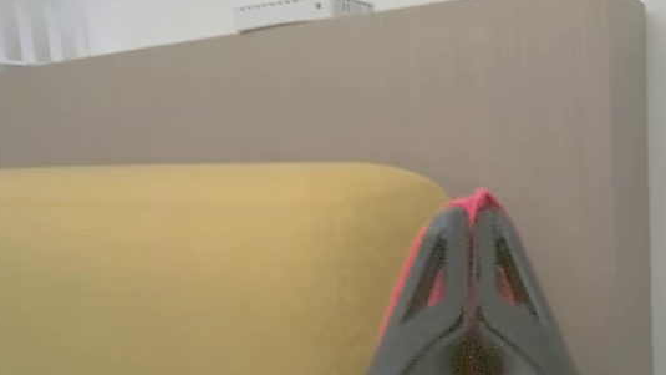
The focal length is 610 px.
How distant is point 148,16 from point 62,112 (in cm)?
35.7

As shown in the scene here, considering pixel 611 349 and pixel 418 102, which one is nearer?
pixel 611 349

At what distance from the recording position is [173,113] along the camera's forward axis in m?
1.168

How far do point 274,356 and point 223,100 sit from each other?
56.9 cm

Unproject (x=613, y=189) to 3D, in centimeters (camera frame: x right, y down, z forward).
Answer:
(34.3, 0.3, 70.0)

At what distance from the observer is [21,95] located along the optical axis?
1459 millimetres

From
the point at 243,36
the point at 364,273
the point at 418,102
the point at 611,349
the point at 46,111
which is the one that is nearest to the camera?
the point at 364,273

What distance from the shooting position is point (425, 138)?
2.784 ft

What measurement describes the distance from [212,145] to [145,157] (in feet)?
0.579

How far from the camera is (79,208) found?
870mm

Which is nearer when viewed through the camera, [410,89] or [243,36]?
[410,89]

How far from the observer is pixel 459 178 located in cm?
81.7

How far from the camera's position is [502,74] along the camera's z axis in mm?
768

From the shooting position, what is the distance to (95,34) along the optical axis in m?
1.725

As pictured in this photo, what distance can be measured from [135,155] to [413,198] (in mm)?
704

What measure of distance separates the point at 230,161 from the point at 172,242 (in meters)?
0.378

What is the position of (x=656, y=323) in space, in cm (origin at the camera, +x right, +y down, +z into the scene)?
(53.1, 22.8, 92.0)

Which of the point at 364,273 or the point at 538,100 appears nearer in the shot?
the point at 364,273

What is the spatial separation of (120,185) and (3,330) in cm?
27.9

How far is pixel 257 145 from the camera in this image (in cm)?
105.0

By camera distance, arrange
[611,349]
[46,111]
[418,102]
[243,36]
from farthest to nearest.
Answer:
[46,111] > [243,36] > [418,102] > [611,349]

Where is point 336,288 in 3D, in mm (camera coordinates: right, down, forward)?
(6, 99, 610)

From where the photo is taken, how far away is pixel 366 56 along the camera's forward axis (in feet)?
2.941
